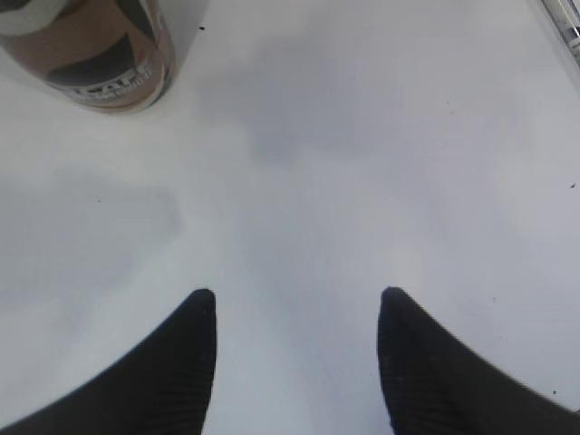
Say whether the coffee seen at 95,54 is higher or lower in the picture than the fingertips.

Higher

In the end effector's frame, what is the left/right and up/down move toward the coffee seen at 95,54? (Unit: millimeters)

Left: 66 millimeters; up: 65 millimeters

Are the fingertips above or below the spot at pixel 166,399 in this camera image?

Above

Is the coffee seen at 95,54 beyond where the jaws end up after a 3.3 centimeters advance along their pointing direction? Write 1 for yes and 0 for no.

1

